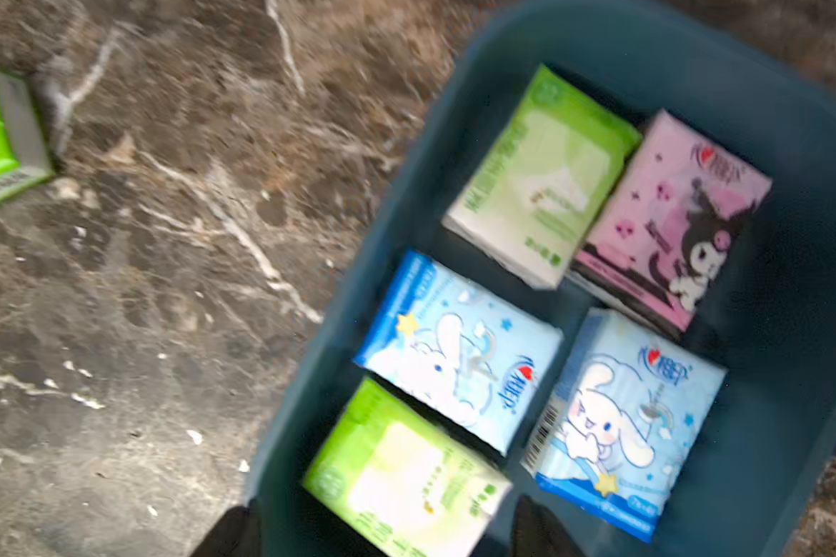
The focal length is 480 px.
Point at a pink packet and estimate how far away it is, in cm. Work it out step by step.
Position in the image: (684, 200)
Opposite edges: (623, 301), (715, 145)
Apparent size = √((715 − 623)² + (301 − 145)²) = 181 px
Physical size ≈ 6.9 cm
Depth = focal length × physical size ÷ apparent size = 480 × 6.9 ÷ 181 = 18.3 cm
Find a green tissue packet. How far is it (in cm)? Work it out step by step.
Position in the image: (527, 206)
Opposite edges: (495, 259), (596, 102)
Apparent size = √((596 − 495)² + (259 − 102)²) = 187 px
Physical size ≈ 7.2 cm
Depth = focal length × physical size ÷ apparent size = 480 × 7.2 ÷ 187 = 18.5 cm
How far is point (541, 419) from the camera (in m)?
0.211
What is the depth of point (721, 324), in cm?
21.4
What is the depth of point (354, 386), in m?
0.228
